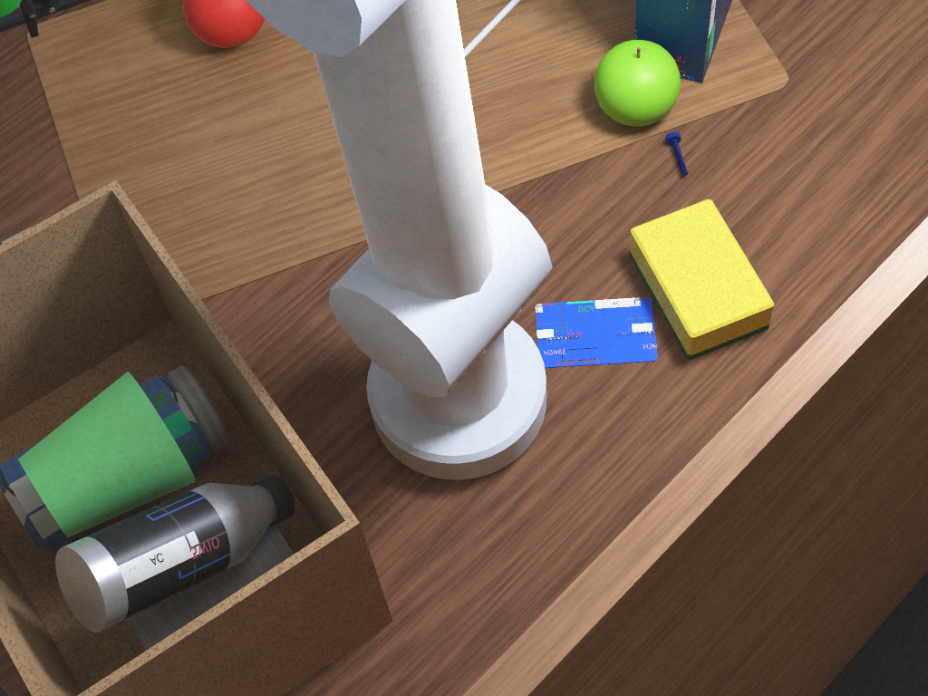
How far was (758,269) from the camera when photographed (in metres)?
1.108

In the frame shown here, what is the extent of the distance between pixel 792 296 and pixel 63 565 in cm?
55.1

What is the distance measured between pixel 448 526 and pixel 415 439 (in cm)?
6.5

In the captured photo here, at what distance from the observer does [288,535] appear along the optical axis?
102.6 centimetres

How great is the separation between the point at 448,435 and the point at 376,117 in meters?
0.333

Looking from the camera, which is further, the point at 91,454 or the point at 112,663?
the point at 112,663

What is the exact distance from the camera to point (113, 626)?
1.003 m

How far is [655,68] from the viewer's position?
44.52 inches

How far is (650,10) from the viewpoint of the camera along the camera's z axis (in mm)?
1142

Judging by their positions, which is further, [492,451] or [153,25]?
[153,25]

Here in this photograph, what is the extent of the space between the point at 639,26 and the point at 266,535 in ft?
1.642

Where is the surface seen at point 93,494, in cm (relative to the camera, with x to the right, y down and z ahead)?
(-22.5, 8.9, 90.3)

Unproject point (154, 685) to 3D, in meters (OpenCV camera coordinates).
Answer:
(-0.175, 0.191, 0.843)

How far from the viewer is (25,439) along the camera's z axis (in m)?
1.077

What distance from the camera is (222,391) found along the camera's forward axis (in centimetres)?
108.6

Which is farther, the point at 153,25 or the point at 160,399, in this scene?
the point at 153,25

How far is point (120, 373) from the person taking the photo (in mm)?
1099

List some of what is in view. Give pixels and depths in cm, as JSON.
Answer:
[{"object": "bolt", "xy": [673, 142], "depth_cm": 116.0}, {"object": "cup", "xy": [106, 459], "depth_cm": 90.1}]
